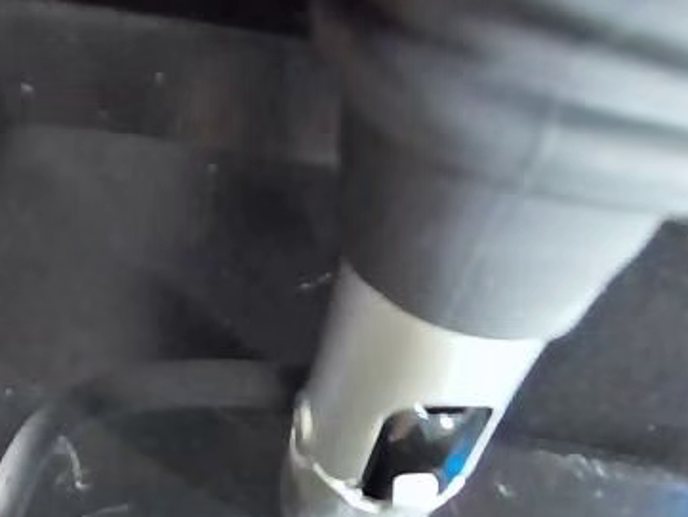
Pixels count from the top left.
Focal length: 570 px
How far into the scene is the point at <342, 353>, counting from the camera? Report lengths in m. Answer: The point at <342, 353> sits about 0.073m away.
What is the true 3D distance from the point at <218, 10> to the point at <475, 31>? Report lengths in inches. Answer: About 2.0in, straight-line.
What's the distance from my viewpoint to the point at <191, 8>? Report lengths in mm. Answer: I'd say 72mm.
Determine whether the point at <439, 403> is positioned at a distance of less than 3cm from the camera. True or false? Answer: false
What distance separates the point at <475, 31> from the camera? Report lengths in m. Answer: The point at <475, 31> sits about 0.030m away.
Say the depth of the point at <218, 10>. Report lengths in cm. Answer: Close to 7.1cm.
